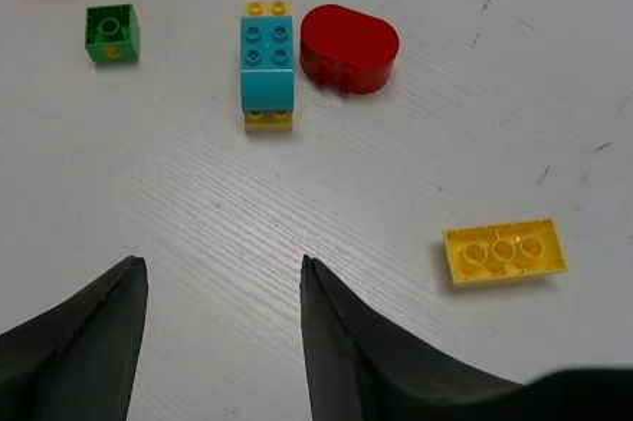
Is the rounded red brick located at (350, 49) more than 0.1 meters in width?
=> no
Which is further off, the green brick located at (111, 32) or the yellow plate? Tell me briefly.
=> That's the green brick.
